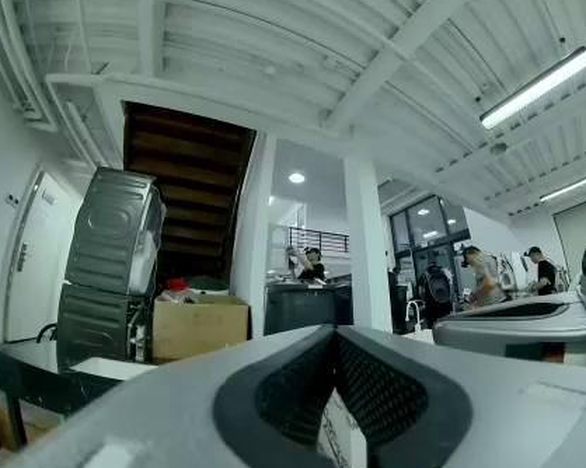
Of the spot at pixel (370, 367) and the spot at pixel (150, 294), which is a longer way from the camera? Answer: The spot at pixel (150, 294)
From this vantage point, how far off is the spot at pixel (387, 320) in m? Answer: 1.48 m
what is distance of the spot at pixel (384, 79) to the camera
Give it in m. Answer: 1.28 m
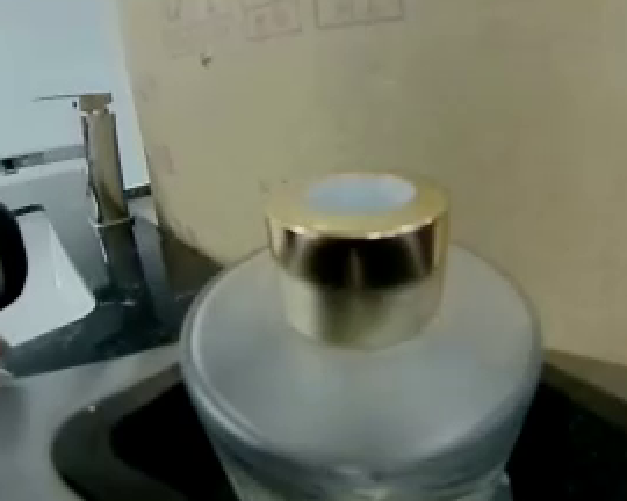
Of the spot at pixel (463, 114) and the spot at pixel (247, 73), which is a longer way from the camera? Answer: The spot at pixel (247, 73)
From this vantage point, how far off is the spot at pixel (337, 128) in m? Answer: 0.18 m
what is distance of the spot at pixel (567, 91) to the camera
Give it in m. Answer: 0.10 m
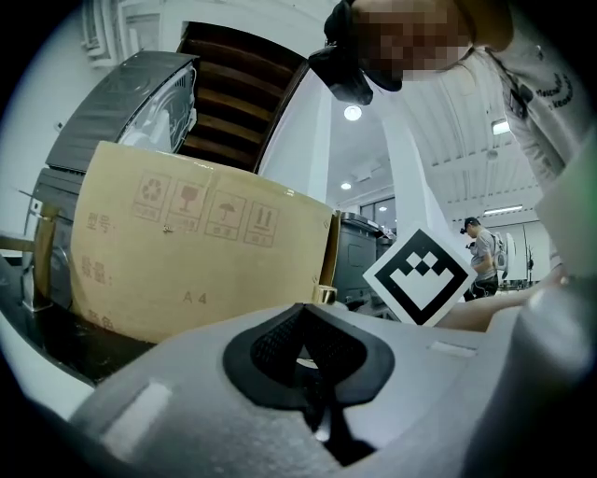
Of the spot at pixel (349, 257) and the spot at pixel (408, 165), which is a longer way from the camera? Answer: The spot at pixel (408, 165)
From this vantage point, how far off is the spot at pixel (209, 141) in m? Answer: 1.26 m
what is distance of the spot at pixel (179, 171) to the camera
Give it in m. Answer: 0.16 m
